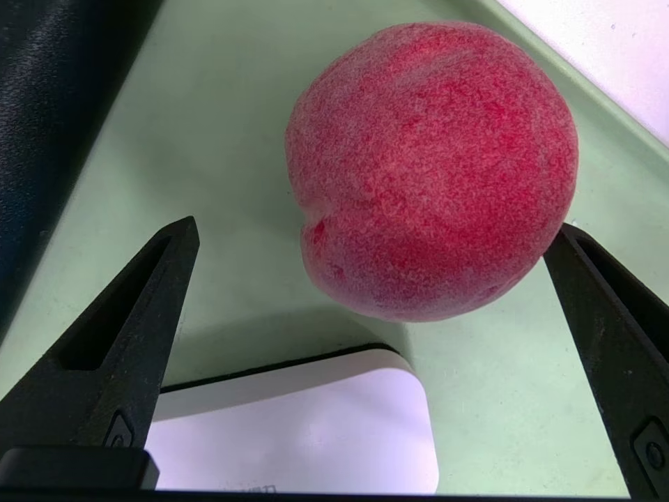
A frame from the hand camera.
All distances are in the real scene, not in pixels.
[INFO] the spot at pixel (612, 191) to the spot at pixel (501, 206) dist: 9.8 centimeters.
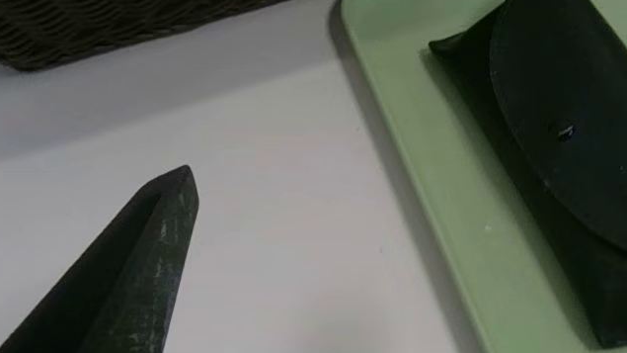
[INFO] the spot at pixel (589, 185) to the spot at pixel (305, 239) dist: 11.8 centimeters.
